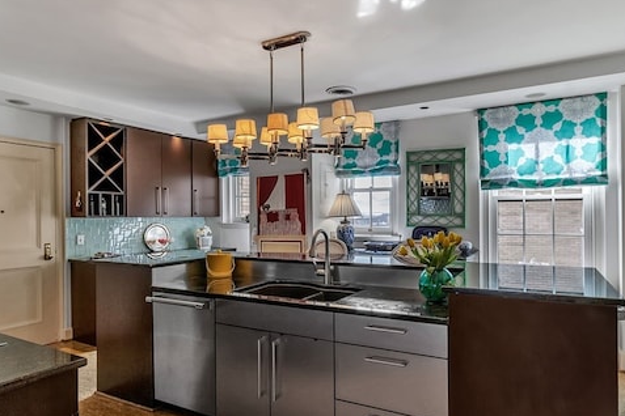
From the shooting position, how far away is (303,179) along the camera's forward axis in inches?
208

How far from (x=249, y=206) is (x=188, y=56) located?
288 centimetres

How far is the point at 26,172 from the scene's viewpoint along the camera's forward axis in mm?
4533

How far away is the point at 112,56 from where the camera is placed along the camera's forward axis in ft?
11.1

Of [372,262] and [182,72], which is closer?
[372,262]

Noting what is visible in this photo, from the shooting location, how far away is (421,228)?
4550mm

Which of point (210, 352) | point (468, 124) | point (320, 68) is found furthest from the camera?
point (468, 124)

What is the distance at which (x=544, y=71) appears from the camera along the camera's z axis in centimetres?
336

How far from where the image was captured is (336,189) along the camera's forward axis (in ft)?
17.6

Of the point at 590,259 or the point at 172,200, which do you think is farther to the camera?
the point at 172,200

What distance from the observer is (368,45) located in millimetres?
3030

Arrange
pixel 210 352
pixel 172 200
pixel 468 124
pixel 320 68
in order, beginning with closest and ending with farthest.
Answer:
pixel 210 352 < pixel 320 68 < pixel 468 124 < pixel 172 200

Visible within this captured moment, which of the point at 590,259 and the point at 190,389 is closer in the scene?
the point at 190,389

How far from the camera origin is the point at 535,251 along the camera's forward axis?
4000 mm

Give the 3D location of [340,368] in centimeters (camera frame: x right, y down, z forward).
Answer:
(14, 82, 207)

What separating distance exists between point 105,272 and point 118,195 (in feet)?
6.77

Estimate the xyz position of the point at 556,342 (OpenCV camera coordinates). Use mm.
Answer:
(978, 538, 1557)

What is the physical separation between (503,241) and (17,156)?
16.4 feet

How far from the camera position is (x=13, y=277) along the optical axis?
4.41m

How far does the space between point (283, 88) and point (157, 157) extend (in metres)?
2.13

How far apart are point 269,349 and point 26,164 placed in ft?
12.0

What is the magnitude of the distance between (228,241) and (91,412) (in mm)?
3443

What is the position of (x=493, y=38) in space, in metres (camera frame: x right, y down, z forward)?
(1.27, -1.19, 2.86)
